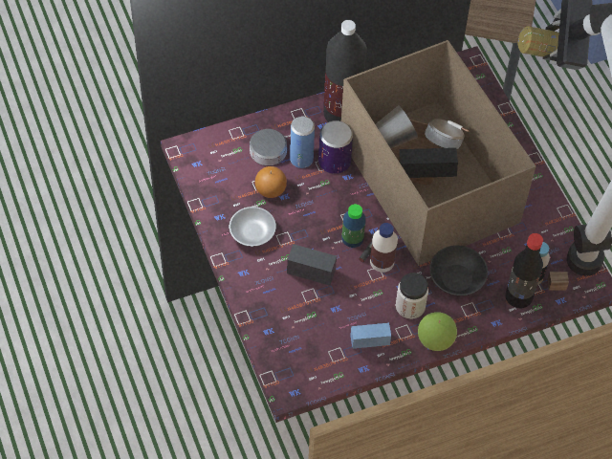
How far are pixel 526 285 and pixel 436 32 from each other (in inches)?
31.35

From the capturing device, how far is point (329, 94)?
129.79 inches

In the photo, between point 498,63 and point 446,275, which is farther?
point 498,63

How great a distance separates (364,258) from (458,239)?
0.208 meters

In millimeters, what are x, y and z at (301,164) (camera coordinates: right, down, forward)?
(-10, -146, 3296)

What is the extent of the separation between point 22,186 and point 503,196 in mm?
1763

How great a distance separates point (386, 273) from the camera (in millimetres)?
3169

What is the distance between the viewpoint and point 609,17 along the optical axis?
9.730 ft

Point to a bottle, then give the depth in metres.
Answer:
(354,227), 3.134 metres

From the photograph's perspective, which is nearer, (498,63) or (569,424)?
(569,424)

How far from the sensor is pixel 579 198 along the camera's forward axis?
435.1 cm

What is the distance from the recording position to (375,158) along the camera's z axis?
317.9 centimetres

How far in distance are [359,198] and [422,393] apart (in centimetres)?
74.3

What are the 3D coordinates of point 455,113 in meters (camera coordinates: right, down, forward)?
(0.344, -0.267, 3.345)

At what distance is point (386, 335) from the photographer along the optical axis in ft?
9.972

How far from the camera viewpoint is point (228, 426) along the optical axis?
12.884 feet

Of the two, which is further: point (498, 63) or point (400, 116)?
point (498, 63)

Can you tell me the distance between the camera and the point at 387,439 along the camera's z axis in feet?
8.920

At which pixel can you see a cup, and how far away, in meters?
[396, 128], 3.214 meters
